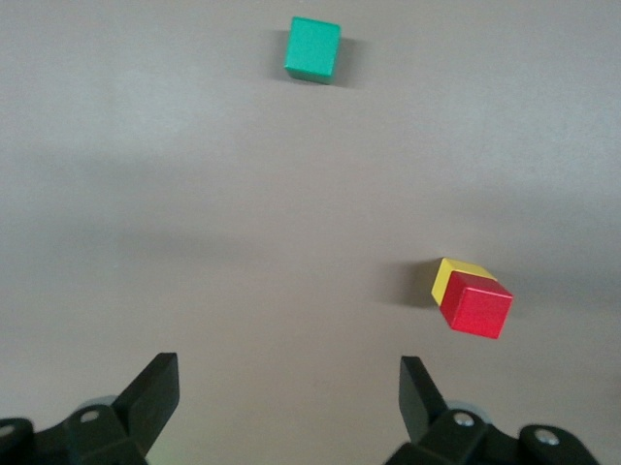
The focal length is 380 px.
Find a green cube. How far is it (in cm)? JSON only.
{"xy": [313, 39], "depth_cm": 37.1}
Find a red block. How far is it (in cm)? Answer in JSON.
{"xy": [475, 305], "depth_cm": 36.9}
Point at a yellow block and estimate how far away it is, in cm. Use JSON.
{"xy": [449, 265], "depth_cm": 43.3}
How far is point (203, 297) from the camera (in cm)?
49.9
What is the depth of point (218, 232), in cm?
47.6
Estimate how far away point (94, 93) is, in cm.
44.8
